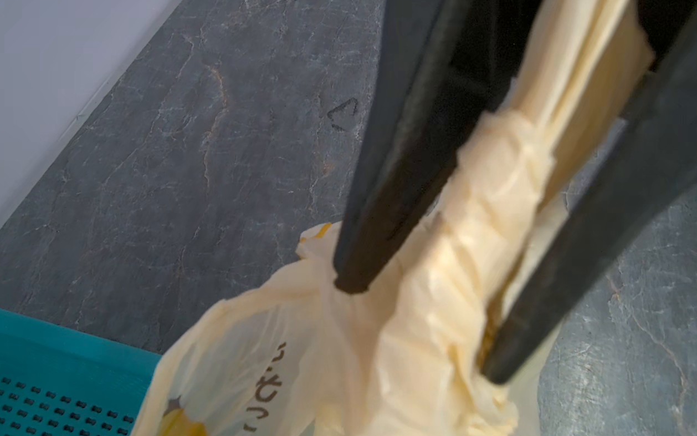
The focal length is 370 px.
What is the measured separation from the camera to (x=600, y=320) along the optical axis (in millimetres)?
321

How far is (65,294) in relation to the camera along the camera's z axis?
0.390 meters

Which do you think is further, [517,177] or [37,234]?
[37,234]

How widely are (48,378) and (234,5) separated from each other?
1.572 ft

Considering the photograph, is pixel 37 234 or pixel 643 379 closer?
pixel 643 379

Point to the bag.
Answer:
(247, 400)

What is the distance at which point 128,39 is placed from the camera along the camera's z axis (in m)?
0.552

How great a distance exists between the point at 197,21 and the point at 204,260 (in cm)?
34.5

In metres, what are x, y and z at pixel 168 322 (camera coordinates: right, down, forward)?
(-0.167, 0.093, 0.366)

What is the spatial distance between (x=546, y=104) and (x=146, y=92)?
0.545m

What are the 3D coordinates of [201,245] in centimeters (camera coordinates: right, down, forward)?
(-14.8, 2.8, 39.9)

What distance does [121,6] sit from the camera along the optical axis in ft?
1.760

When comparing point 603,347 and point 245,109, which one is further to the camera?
point 245,109

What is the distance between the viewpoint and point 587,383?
0.300 meters

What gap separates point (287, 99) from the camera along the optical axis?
477mm

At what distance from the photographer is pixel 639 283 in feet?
1.090

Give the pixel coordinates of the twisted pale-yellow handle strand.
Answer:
[450, 256]

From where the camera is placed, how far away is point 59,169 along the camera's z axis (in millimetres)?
461

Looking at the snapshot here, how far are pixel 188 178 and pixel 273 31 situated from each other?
23.2 centimetres
